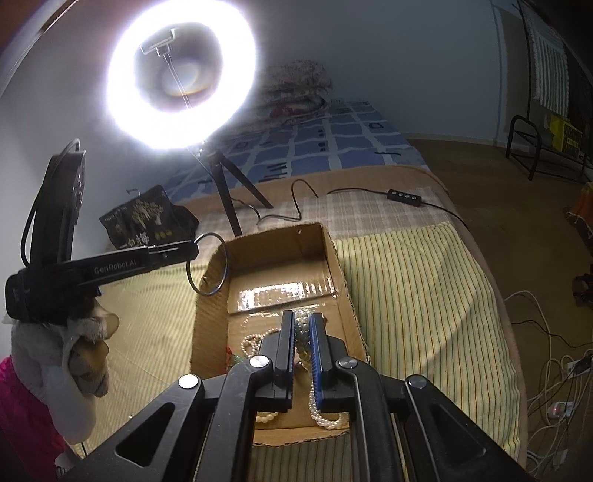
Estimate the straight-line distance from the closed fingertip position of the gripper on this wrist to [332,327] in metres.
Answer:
0.15

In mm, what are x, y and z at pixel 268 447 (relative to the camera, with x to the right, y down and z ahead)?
(-32, 209, 185)

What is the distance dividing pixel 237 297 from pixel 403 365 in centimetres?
24.3

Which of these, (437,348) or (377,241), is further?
(377,241)

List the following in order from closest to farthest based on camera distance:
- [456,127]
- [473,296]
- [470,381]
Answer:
1. [470,381]
2. [473,296]
3. [456,127]

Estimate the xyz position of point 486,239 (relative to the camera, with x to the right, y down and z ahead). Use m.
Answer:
(0.761, -0.073, 0.688)

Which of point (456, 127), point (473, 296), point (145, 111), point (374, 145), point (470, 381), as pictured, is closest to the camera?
point (470, 381)

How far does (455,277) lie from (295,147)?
2.251 feet

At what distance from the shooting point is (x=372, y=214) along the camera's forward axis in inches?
15.66

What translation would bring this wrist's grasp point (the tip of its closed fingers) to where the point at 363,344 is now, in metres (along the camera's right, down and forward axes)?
(0.057, 0.042, 0.060)

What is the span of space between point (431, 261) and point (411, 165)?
338mm

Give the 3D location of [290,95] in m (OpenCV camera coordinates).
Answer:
(-0.037, -0.747, 0.856)

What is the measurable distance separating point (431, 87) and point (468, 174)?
2.318 ft

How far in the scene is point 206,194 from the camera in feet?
2.05

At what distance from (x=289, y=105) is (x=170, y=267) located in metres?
0.91

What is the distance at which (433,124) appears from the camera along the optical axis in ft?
4.13

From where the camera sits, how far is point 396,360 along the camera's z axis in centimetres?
22.4

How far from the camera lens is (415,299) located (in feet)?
0.87

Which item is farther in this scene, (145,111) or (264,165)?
(264,165)

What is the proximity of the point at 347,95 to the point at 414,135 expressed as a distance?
22.75 inches

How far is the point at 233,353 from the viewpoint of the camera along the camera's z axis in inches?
10.62

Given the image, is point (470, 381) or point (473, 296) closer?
point (470, 381)

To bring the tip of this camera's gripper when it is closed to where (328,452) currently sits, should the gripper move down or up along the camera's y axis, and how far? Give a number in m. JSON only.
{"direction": "down", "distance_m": 0.165}

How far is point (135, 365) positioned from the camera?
281 mm

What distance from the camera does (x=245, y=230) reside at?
0.45 m

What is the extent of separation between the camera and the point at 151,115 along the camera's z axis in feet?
0.90

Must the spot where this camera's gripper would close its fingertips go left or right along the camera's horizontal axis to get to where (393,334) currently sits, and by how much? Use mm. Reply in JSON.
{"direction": "right", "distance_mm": 112}
